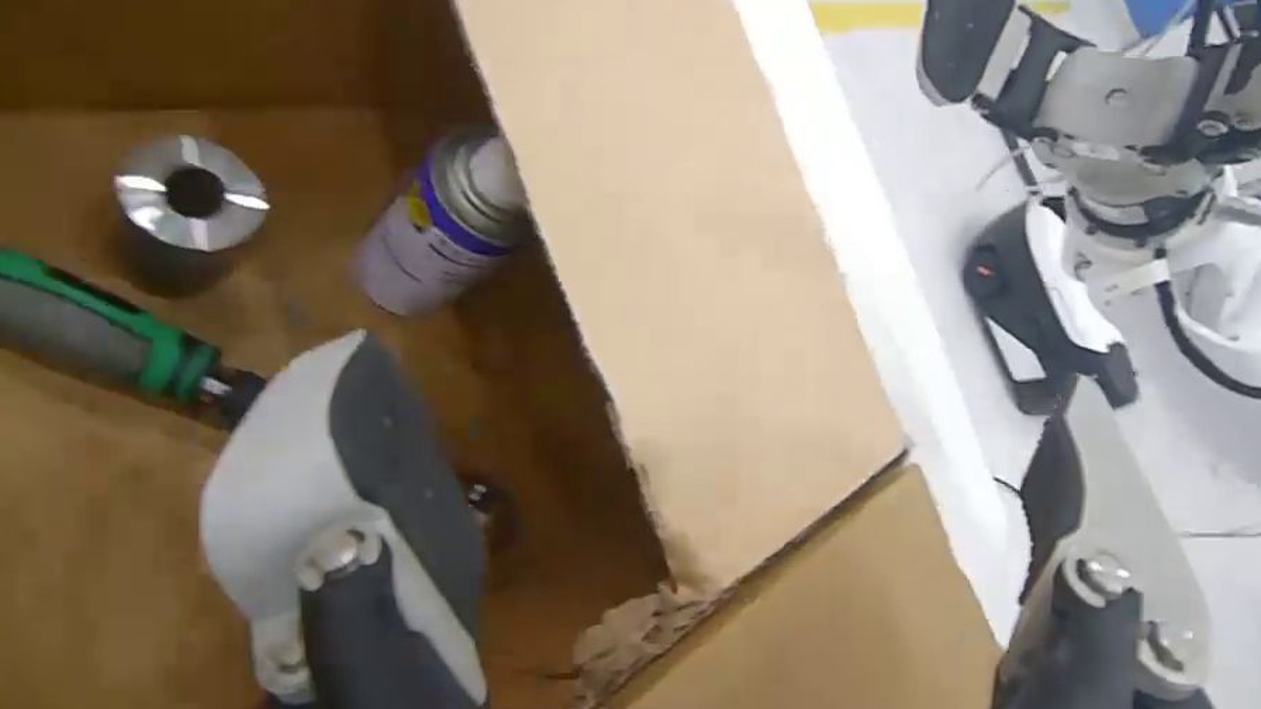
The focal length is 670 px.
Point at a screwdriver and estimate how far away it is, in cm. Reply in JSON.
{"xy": [61, 322], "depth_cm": 18.6}
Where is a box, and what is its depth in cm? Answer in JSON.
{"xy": [605, 72], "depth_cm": 19.6}
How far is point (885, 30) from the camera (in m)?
2.27
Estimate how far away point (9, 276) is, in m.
0.18
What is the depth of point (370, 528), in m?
0.07
